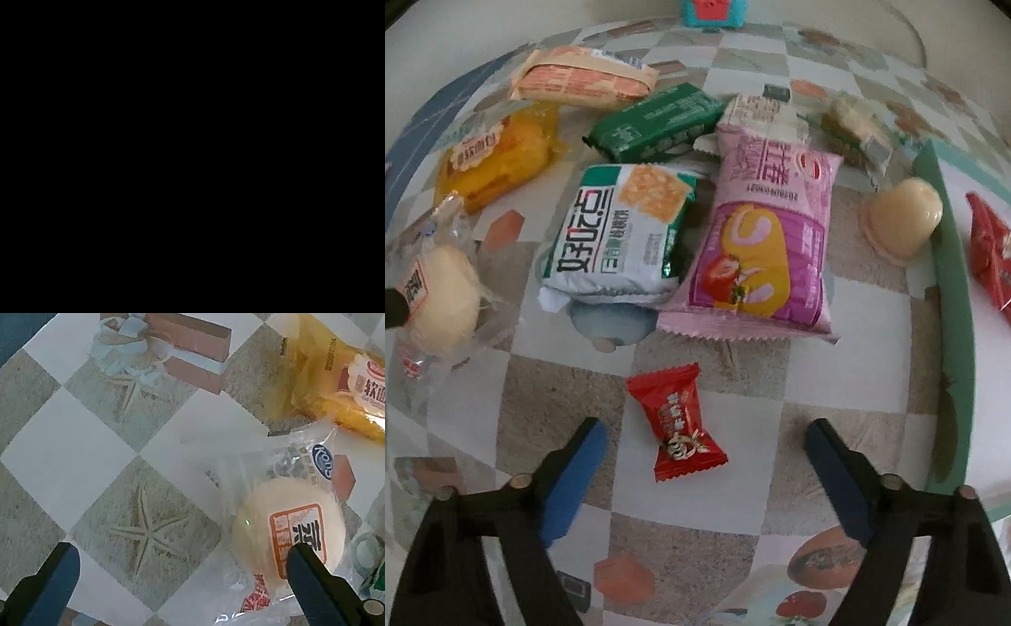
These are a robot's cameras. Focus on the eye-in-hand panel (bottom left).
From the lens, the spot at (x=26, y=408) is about 6.7 inches away.
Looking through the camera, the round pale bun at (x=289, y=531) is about 4.9 inches away.
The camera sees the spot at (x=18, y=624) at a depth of 2.4 inches.
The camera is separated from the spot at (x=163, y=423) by 6.9 inches.
